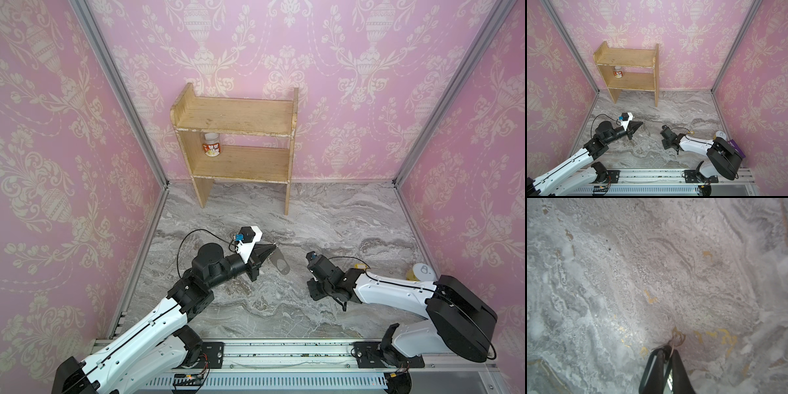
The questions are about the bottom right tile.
How far back from the lens is pixel (597, 224)?
Answer:
109mm.
Guess how far pixel (714, 339) is from the lens.
Answer:
95mm.
Which is closer to where the photo was taken from, pixel (549, 335) or pixel (672, 249)?
Answer:
Pixel (672, 249).
Are the camera and pixel (629, 206) less than 70mm apart? Return a boolean.
Answer:
False
Tell me the distance from the camera to pixel (655, 293).
Answer:
102mm.
How far away does pixel (605, 354) sit from the point where this was shot?
Answer:
112mm.
